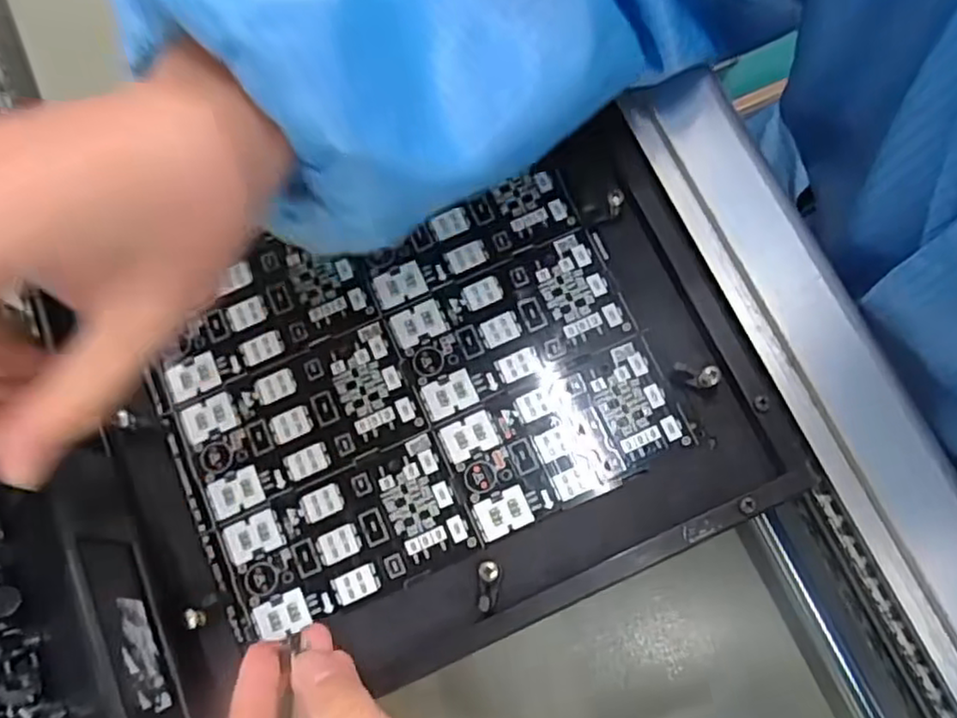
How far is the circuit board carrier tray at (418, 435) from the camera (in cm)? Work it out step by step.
Edge pixels: (151, 557), (719, 286)
Physical span ≈ 27.0 cm
Span in pixels = √((719 - 151)² + (557 - 286)²) = 629 px
Focal length ≈ 680 px
Distance = focal length · physical span / span in pixels = 680 · 27.0 / 629 = 29.2 cm
